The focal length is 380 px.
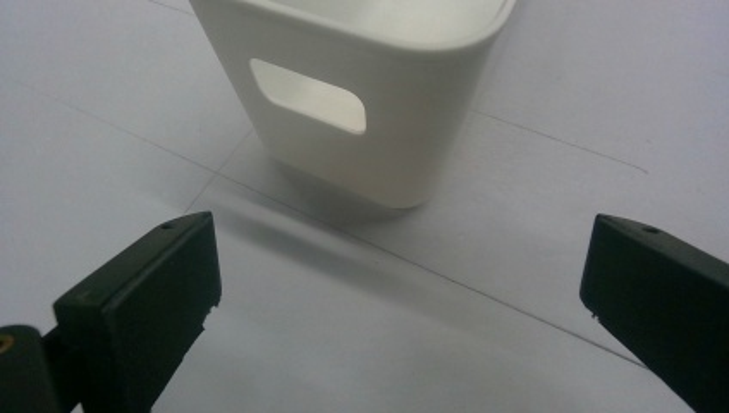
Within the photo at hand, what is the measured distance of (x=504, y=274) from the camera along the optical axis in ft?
0.524

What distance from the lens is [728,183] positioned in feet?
0.585

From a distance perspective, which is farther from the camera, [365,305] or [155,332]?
[365,305]

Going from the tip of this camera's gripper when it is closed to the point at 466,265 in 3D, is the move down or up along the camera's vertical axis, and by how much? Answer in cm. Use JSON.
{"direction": "down", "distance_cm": 1.9}

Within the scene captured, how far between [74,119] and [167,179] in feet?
0.236

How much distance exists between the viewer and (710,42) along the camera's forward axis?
0.728 ft

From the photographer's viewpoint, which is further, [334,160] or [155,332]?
[334,160]

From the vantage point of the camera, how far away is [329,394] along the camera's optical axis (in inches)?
5.52

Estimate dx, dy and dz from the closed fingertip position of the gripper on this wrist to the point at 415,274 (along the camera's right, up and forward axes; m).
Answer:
(0.013, -0.023, 0.048)

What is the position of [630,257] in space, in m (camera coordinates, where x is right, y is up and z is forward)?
(0.055, -0.011, 0.077)

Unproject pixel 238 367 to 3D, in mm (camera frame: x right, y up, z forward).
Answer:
(-49, -63, 145)

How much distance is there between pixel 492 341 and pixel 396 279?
0.045 meters

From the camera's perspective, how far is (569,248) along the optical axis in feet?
0.540

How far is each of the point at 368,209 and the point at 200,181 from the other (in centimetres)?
8.4

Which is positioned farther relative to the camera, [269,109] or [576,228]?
[576,228]

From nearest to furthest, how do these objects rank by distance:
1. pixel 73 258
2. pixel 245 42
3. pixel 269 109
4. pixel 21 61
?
pixel 245 42
pixel 269 109
pixel 73 258
pixel 21 61

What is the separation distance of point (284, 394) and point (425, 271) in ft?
0.243

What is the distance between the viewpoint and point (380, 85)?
0.320 feet

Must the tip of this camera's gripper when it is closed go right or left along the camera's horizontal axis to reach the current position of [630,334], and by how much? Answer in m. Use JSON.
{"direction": "right", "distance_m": 0.048}

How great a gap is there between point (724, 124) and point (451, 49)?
0.203m

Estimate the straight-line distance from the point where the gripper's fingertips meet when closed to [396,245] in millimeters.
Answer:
56

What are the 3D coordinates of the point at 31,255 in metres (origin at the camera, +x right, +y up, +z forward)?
(-0.150, -0.022, 0.167)

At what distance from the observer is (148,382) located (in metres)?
0.063

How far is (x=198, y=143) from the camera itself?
0.194 metres

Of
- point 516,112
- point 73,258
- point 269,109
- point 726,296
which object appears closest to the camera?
point 726,296

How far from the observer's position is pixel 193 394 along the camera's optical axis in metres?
0.141
